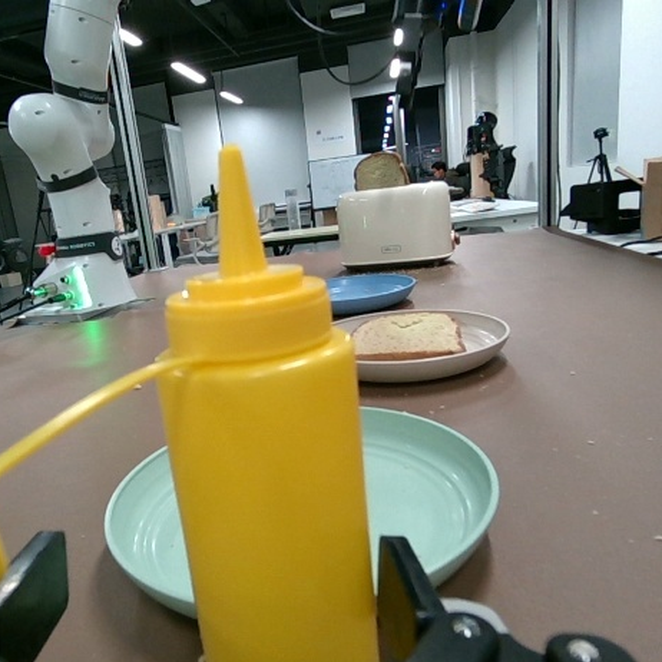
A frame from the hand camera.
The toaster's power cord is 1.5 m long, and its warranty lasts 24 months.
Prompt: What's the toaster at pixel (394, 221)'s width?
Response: 15.5 cm.

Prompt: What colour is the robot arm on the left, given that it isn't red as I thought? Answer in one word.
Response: White

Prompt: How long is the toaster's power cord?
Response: The toaster's power cord is 1.5 m long.

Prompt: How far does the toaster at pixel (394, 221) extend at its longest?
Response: 23.1 cm.

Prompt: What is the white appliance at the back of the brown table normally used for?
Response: It is normally used for toasting slices of bread.

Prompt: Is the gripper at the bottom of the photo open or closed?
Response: Open

